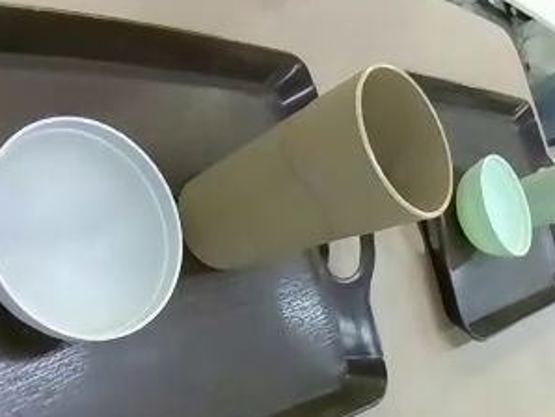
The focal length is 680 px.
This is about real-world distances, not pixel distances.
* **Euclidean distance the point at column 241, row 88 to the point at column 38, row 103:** 8.2 inches
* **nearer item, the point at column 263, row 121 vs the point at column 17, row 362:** the point at column 17, row 362
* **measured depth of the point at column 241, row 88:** 22.6 inches
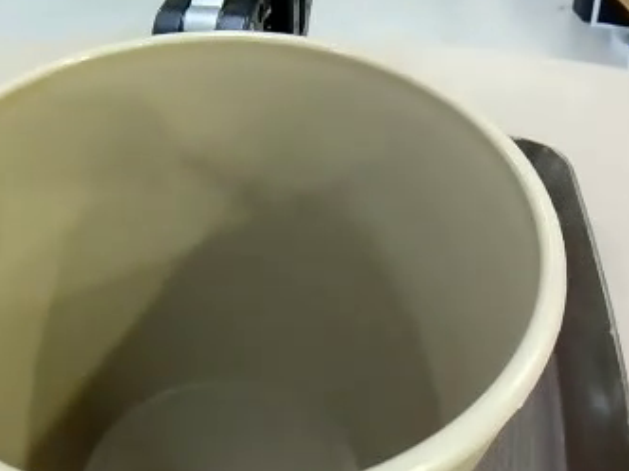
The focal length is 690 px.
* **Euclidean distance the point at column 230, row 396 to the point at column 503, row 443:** 5.1 inches
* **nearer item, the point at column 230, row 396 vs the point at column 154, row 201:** the point at column 154, row 201
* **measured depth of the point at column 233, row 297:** 5.6 inches
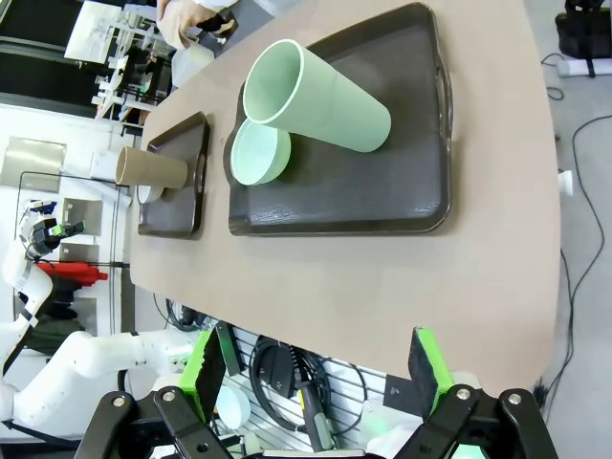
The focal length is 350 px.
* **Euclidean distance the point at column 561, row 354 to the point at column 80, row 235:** 183.7 inches
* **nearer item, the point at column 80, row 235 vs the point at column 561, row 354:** the point at column 561, row 354
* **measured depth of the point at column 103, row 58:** 98.3 inches
